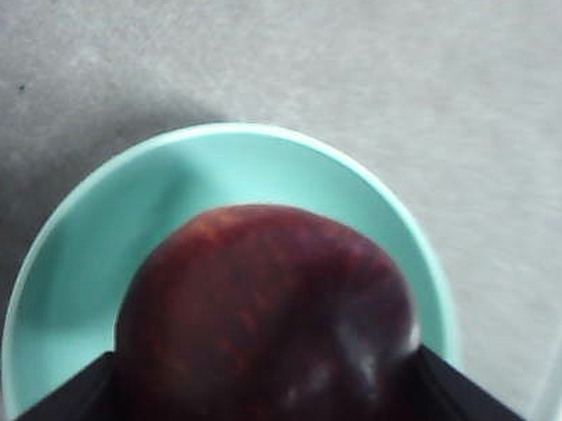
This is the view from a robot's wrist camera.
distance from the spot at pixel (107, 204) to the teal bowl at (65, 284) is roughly 2.5 centimetres
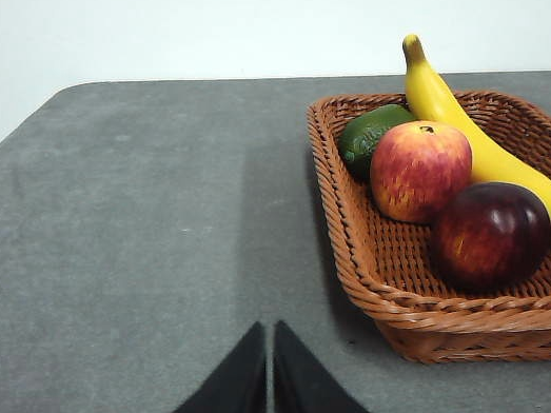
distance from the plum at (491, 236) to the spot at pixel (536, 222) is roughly 2.6 centimetres
